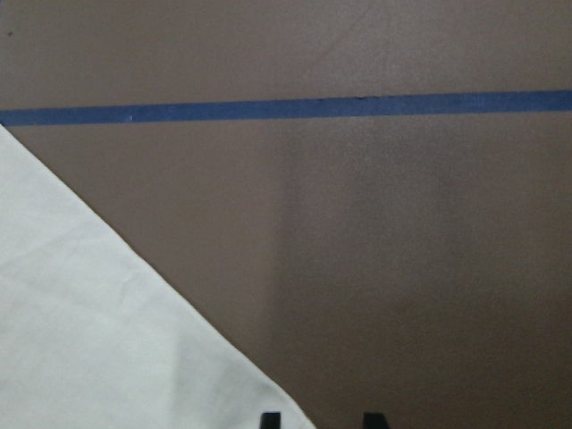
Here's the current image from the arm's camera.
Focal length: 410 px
Next: pixel column 500, row 71 or pixel column 143, row 63, which is closer to the camera?
pixel column 500, row 71
Please report the distance between the lens and pixel column 99, row 241. (in cm) Digits only.
19.9
Guess how far pixel column 307, row 332 is from the lens. (in cm) Digits only.
17.1
What distance is there between pixel column 307, row 332 and pixel column 143, row 63 in cm? Digits only.
16.6
What's the range from the camera to pixel column 364, row 397 in cm? Digits only.
16.1
